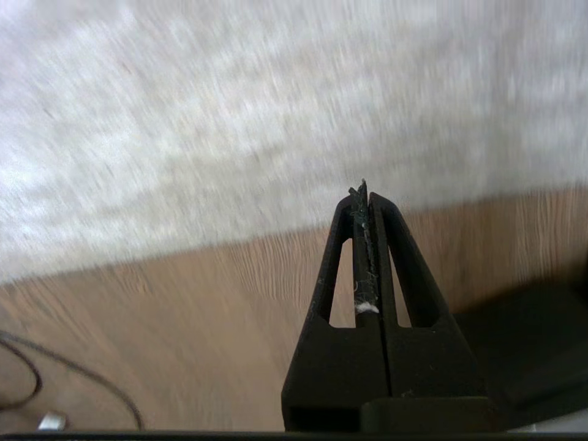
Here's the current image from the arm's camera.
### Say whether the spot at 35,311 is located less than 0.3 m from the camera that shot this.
no

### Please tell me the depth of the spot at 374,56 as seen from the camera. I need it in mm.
It's 395 mm away.

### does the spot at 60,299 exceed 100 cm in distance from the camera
no

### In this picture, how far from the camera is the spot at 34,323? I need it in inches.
About 27.2 in from the camera.

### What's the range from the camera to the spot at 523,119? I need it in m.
The camera is 0.407 m from the spot at 523,119.

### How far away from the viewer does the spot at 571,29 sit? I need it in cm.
Roughly 35.9 cm from the viewpoint.

